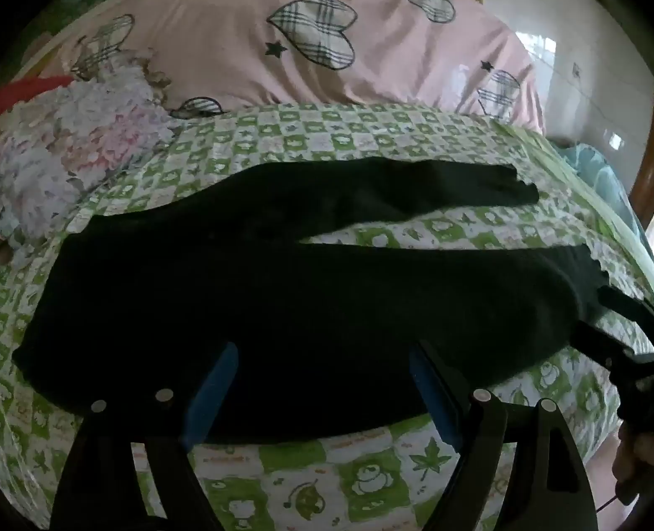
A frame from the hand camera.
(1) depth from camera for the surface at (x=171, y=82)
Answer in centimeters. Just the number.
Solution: 37
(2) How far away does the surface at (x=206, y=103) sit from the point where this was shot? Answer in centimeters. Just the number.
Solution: 43
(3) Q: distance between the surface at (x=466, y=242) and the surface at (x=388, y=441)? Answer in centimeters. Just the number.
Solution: 21
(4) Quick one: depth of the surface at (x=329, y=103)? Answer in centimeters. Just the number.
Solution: 49
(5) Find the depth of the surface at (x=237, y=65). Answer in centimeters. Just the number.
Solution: 38
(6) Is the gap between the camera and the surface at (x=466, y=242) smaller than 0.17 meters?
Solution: nope
